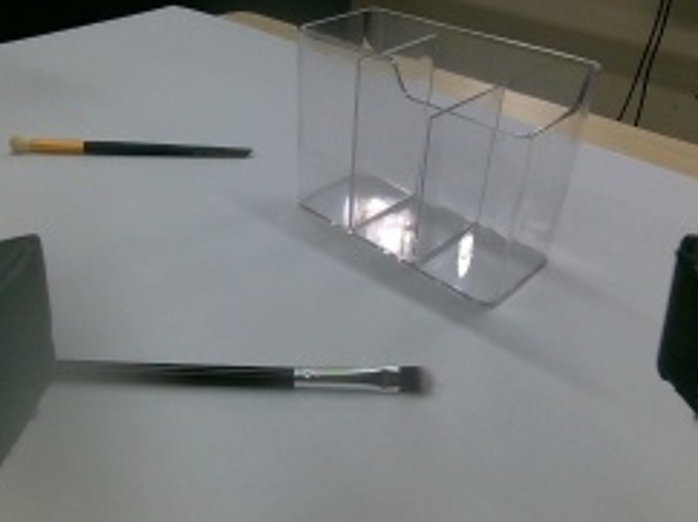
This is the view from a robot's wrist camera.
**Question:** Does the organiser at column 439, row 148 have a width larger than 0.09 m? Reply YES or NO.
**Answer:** YES

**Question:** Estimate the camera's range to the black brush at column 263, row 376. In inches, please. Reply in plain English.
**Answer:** The estimated depth of the black brush at column 263, row 376 from the camera is 9.5 in.

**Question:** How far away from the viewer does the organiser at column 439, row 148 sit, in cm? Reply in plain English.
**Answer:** The organiser at column 439, row 148 lies at roughly 26.2 cm from the camera.

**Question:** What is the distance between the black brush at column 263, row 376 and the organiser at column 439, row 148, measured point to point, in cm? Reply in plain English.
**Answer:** Going straight from the black brush at column 263, row 376 to the organiser at column 439, row 148 covers 11.7 cm.

